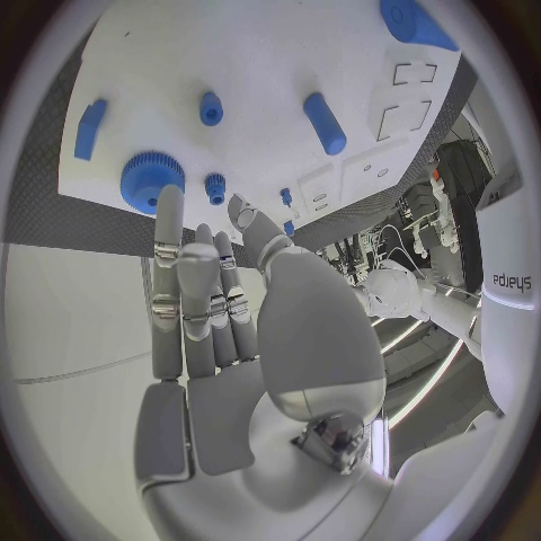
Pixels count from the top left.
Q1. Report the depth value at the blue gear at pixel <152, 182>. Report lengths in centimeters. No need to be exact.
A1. 10

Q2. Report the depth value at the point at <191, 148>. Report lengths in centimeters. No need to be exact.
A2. 10

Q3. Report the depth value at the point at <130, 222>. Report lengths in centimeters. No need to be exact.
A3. 15

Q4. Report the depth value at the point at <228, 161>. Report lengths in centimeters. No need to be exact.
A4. 13

